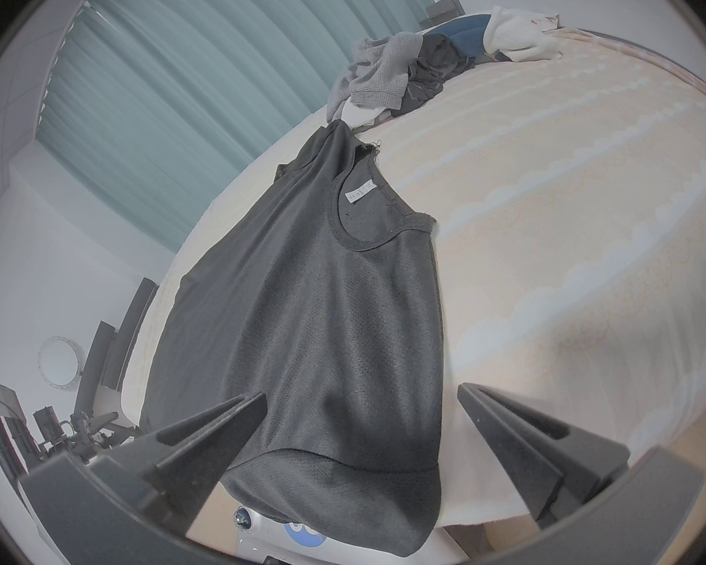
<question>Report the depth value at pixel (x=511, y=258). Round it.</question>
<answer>10 cm</answer>
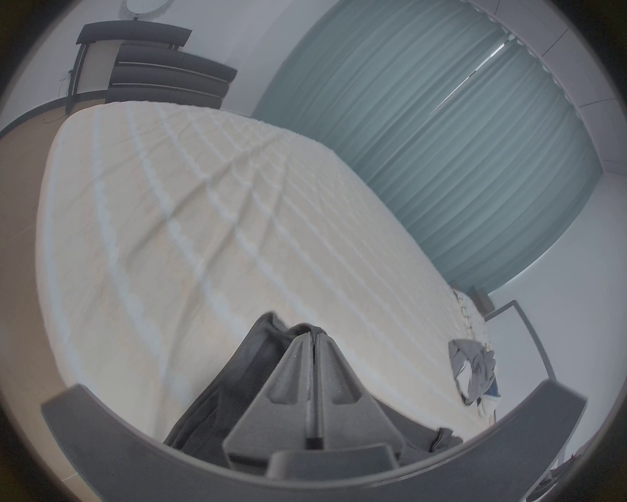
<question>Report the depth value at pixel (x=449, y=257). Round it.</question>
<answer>132 cm</answer>
